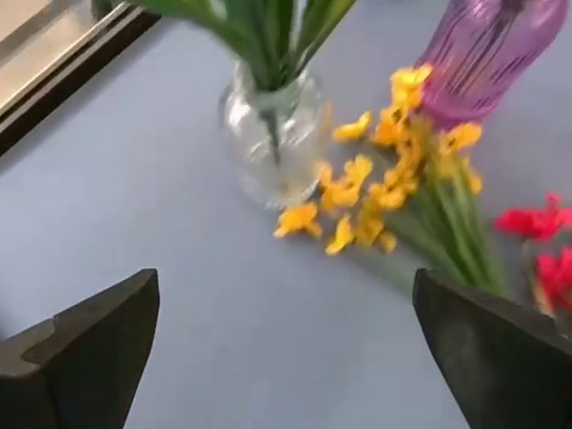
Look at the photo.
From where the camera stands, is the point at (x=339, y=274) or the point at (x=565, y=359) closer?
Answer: the point at (x=565, y=359)
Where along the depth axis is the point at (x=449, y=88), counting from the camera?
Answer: 26.4 cm
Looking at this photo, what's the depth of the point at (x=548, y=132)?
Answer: 30.2 cm
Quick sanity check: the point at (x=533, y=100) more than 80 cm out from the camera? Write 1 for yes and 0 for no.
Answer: 0
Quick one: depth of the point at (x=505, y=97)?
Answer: 31.0 cm
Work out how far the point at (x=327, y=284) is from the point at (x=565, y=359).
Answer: 21.7 cm
